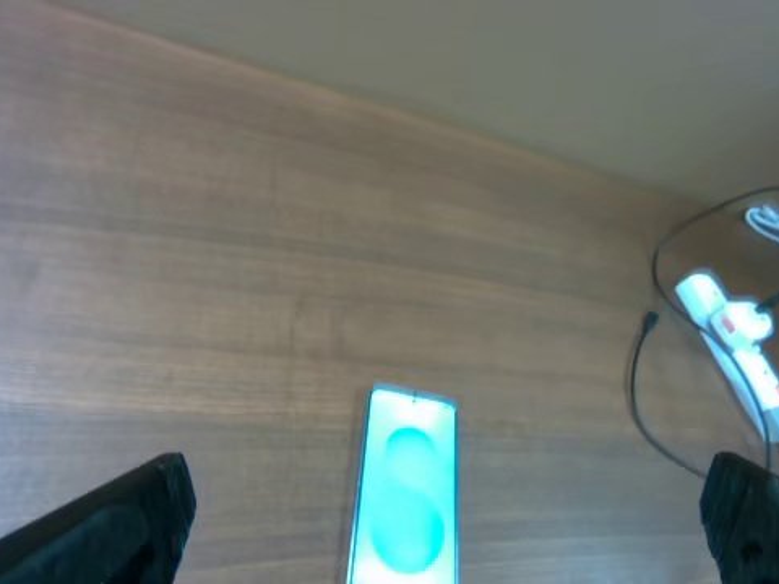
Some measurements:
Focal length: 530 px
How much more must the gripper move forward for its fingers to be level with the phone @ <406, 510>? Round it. Around 17 cm.
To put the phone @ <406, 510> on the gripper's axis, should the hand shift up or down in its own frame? Down.
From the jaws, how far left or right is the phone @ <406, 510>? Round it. Left by 3 cm.
